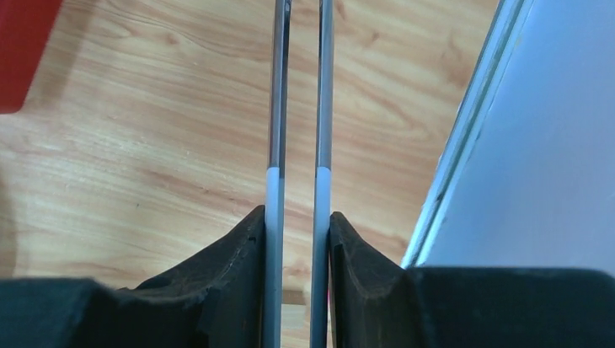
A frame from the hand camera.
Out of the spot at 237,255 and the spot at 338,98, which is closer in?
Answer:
the spot at 237,255
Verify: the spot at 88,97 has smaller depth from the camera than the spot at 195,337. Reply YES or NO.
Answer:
NO
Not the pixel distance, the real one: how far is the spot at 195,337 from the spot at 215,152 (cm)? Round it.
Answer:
approx. 27 centimetres
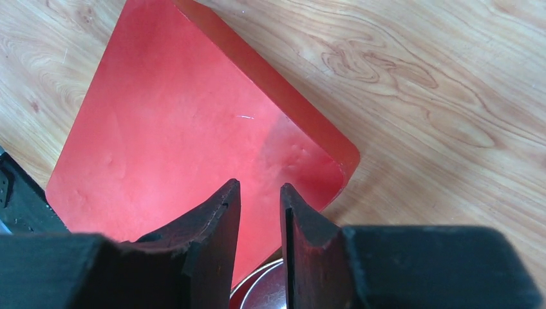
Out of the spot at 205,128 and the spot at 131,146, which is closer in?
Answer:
the spot at 205,128
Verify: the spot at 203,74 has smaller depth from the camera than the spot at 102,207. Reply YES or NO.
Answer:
YES
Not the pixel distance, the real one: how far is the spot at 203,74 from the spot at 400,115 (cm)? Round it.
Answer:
approx. 14 centimetres
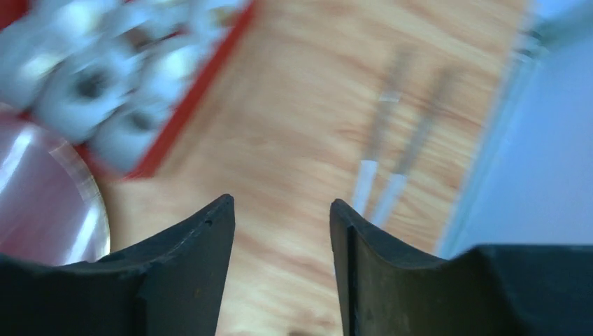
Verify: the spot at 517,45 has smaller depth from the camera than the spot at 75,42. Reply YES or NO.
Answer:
NO
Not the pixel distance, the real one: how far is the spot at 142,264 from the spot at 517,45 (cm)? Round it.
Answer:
approx. 52 centimetres
